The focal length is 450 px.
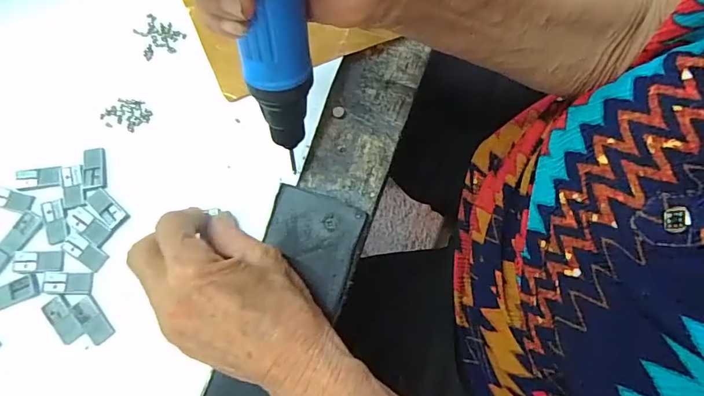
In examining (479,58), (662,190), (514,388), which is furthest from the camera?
(514,388)

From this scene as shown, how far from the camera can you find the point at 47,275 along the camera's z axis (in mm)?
273

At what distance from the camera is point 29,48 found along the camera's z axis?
1.076ft

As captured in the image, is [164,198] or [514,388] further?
[514,388]

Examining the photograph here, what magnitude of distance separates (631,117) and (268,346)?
20.8 cm

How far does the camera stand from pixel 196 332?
207mm

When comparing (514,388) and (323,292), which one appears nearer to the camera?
(323,292)

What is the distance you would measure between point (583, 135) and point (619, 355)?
116 mm

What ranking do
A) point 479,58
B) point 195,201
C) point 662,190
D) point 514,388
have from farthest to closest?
point 514,388, point 195,201, point 479,58, point 662,190

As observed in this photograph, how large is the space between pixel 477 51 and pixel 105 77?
0.251 m

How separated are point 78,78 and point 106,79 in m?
0.020

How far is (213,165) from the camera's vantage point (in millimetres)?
293

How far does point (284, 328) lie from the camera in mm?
209

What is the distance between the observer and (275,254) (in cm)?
23.7

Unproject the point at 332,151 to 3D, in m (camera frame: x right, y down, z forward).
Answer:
(-0.013, -0.031, 0.296)

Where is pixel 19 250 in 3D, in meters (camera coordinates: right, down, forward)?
(-0.205, 0.032, 0.277)

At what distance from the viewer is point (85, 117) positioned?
304 mm

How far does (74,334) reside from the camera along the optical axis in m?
0.263

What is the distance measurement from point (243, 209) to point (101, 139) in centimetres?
11.2

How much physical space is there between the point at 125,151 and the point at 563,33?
27.9cm

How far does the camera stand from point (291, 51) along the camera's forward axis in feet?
0.656

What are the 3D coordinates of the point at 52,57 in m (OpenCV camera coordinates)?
(-0.214, -0.100, 0.321)

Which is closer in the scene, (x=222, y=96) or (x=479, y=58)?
(x=479, y=58)
